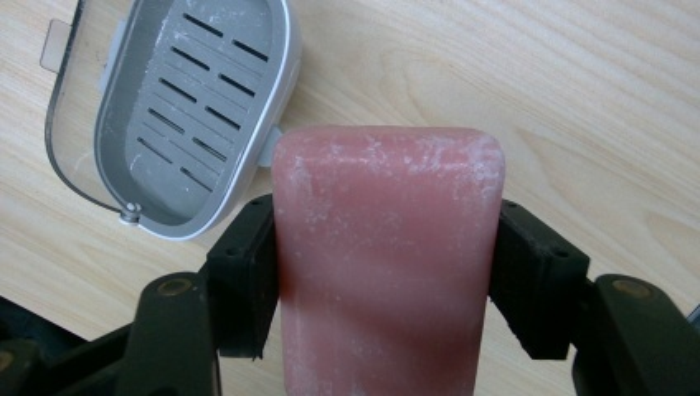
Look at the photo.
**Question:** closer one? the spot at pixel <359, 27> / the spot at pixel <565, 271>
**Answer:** the spot at pixel <565, 271>

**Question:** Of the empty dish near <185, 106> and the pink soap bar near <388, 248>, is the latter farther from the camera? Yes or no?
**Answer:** no

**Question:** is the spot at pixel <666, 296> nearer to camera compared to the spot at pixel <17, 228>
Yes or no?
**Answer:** yes

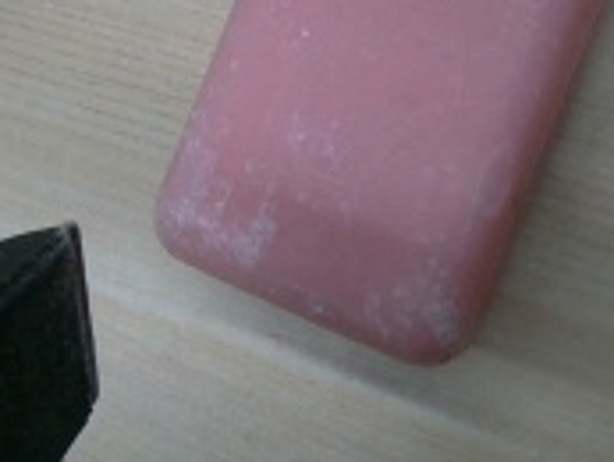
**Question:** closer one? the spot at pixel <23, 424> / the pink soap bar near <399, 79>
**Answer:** the spot at pixel <23, 424>

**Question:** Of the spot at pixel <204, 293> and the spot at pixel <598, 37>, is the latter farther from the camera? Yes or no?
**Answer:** no

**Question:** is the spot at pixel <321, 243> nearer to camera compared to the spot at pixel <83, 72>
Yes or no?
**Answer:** yes

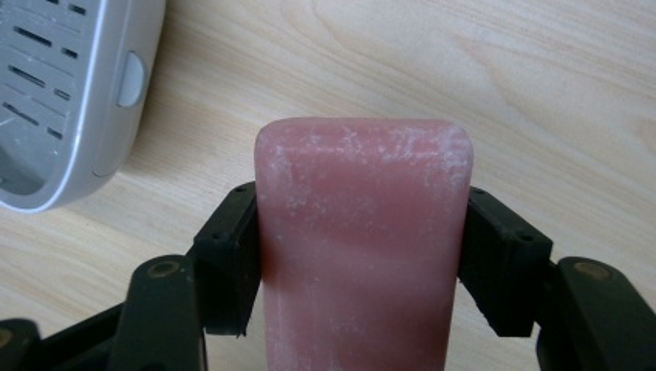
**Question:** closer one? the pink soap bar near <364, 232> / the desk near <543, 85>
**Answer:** the pink soap bar

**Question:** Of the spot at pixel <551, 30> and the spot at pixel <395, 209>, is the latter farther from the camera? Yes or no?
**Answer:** no

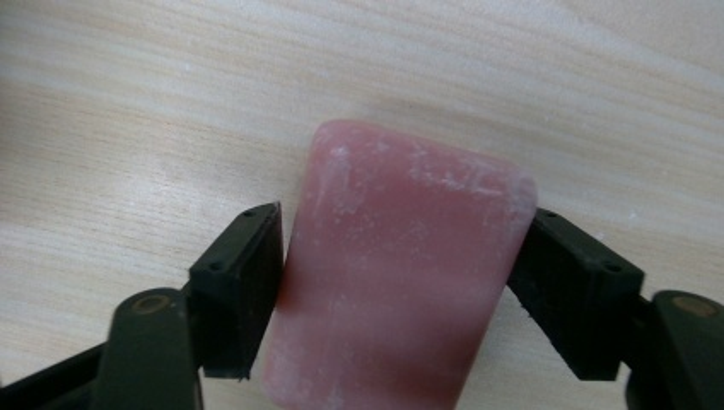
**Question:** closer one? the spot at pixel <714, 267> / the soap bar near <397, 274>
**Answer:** the soap bar near <397, 274>

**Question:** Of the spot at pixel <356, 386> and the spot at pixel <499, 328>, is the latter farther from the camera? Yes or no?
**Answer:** yes

